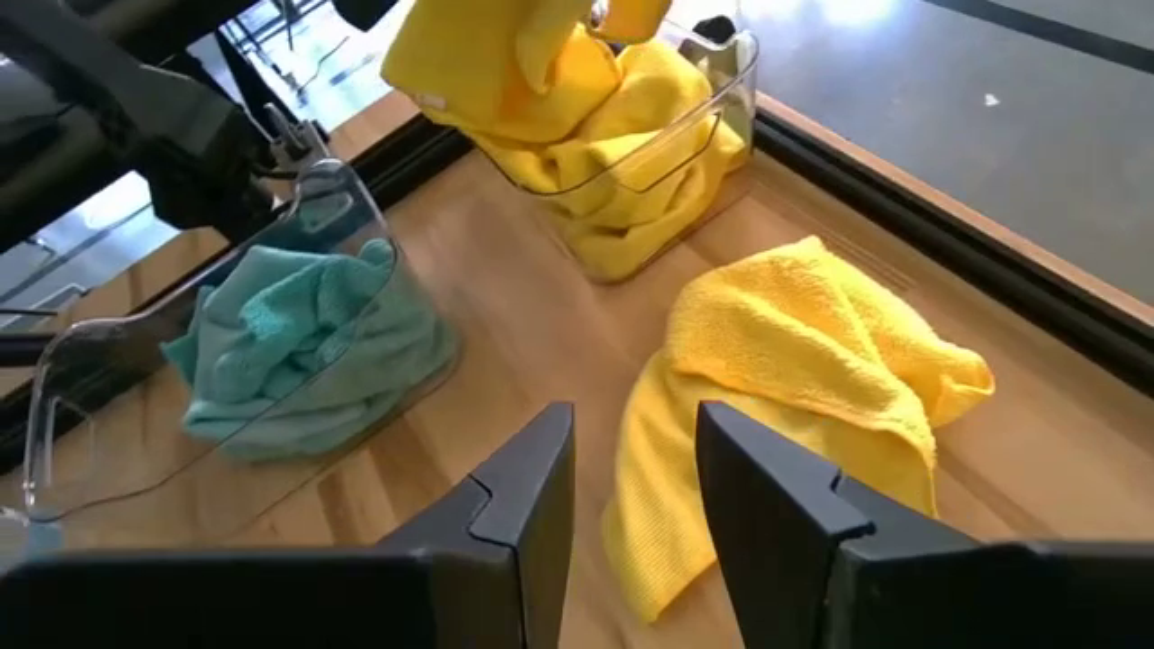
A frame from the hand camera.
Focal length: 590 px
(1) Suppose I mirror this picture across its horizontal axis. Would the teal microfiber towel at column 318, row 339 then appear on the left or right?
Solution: Left
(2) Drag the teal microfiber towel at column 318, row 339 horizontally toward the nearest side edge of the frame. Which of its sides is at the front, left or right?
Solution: Left
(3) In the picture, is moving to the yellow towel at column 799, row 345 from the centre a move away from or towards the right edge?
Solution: Towards
